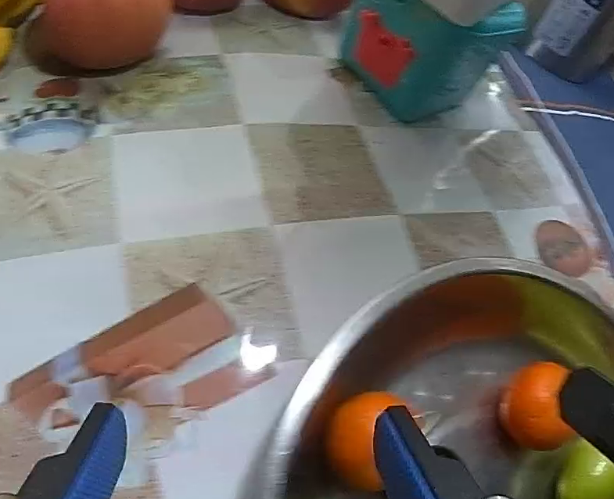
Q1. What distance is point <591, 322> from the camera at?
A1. That's 21.2 centimeters.

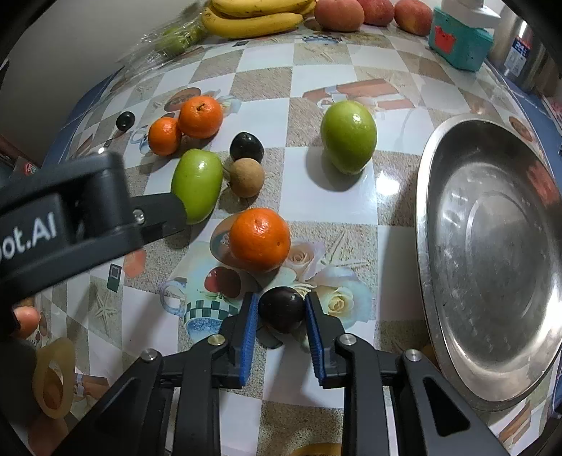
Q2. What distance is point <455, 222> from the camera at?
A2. That's 12.4 centimeters.

